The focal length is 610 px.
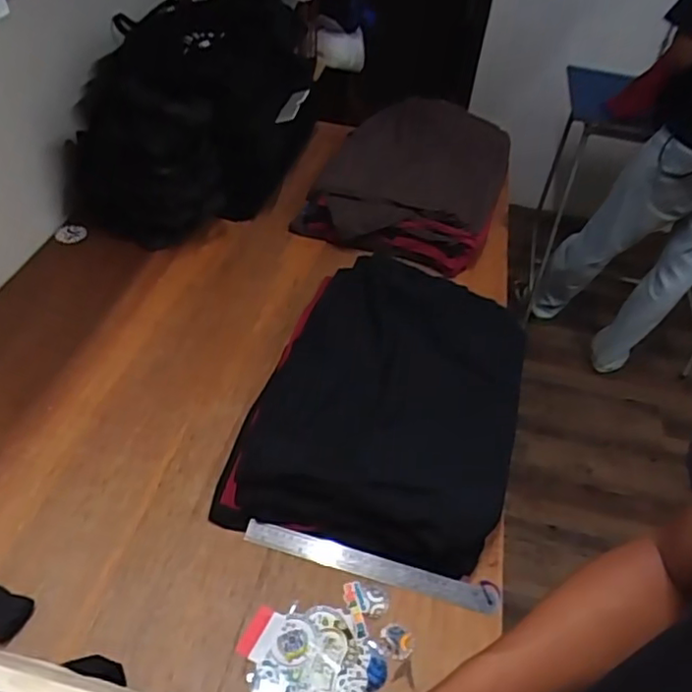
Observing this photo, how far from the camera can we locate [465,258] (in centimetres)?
122.4

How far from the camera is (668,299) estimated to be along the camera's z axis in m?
2.011

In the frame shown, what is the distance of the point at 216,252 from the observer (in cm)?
123.6

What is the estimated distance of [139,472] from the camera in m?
0.836

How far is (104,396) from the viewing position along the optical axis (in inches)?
35.78

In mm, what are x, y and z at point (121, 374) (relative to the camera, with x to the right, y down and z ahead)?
(-343, 44, 930)

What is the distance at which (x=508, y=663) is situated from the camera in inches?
16.17

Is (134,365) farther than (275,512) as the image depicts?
Yes

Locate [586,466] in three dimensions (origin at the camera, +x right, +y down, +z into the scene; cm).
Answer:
(75.7, 37.9, 191.9)

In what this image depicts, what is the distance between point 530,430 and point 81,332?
1457mm

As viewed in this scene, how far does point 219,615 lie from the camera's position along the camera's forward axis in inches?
28.44

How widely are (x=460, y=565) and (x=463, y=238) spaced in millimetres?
693

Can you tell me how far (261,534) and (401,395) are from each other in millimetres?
299

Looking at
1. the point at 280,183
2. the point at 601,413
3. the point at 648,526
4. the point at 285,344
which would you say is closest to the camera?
the point at 285,344

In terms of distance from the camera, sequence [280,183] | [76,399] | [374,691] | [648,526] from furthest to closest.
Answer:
[648,526] > [280,183] > [76,399] > [374,691]

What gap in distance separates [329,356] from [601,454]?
135.0 cm

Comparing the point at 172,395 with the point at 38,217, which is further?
the point at 38,217

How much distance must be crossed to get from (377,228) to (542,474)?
1.050m

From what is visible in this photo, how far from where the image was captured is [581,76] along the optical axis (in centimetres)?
256.0

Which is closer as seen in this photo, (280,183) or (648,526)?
(280,183)

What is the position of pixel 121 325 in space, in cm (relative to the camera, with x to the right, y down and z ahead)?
(-36.6, -3.3, 99.2)

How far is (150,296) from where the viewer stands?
105.2 centimetres

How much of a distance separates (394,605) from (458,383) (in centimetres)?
36.0
